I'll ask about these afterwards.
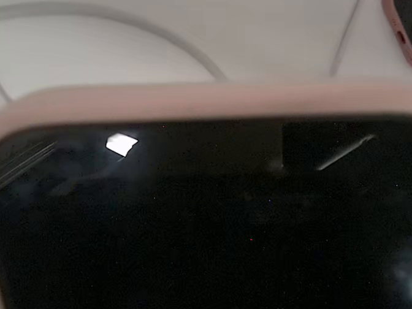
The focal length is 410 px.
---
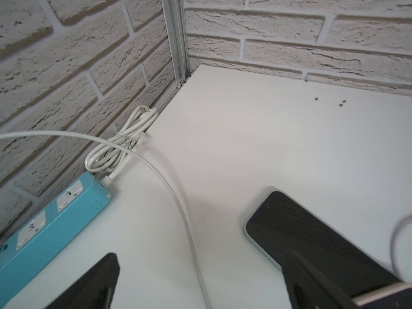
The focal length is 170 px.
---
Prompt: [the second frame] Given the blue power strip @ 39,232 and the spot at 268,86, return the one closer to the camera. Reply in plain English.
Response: Of the blue power strip @ 39,232 and the spot at 268,86, the one in front from the camera's view is the blue power strip @ 39,232.

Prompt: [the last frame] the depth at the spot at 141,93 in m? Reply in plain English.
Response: The spot at 141,93 has a depth from the camera of 0.366 m.

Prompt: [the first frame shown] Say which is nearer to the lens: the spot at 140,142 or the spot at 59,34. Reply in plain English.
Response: Of the spot at 140,142 and the spot at 59,34, nearest the camera position is the spot at 140,142.

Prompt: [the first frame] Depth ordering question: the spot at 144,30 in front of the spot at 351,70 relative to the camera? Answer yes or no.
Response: Yes

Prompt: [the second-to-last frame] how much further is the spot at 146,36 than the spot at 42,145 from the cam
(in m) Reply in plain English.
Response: Relative to the spot at 42,145, the spot at 146,36 is further back by 0.205 m.

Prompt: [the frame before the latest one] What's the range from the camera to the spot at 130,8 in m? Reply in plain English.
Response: The camera is separated from the spot at 130,8 by 0.257 m.

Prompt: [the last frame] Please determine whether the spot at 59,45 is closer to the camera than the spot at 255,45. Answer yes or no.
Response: Yes

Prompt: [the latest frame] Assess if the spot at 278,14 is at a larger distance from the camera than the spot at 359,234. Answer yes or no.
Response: Yes

